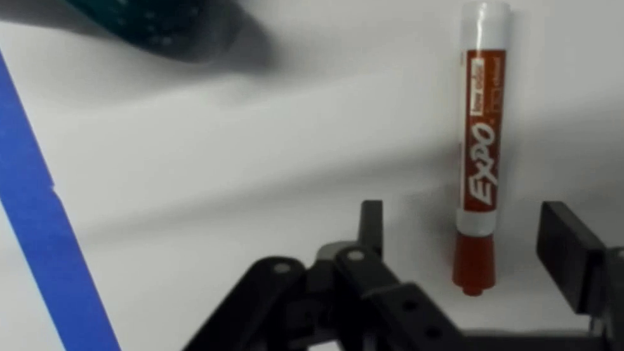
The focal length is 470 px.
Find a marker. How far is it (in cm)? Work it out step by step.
Position in the image: (486, 16)
Endpoints: (470, 295), (486, 2)
Apparent span = √((486 − 470)² + (295 − 2)²) = 293 px
True span ≈ 12.7 cm
Distance from the camera = focal length × true span / apparent span = 470 × 12.7 / 293 = 20.4 cm
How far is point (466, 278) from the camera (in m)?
0.208
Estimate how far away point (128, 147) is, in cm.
19.7
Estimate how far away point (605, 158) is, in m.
0.210
